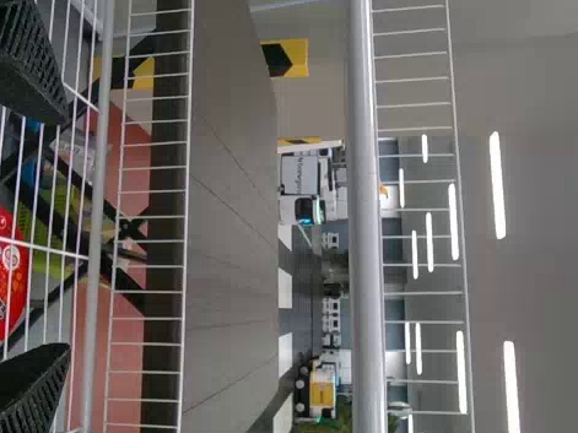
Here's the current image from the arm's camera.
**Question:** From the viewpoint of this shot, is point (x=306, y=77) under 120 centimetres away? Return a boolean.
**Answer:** False

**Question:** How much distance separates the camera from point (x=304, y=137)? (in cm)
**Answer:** 229.8 centimetres.

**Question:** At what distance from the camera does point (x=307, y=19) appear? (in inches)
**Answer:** 65.1 inches.

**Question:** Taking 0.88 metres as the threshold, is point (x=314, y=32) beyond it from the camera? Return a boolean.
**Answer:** True

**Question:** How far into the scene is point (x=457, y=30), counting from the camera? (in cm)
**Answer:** 158.3 centimetres.

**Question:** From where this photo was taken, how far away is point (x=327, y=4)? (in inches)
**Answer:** 64.5 inches.

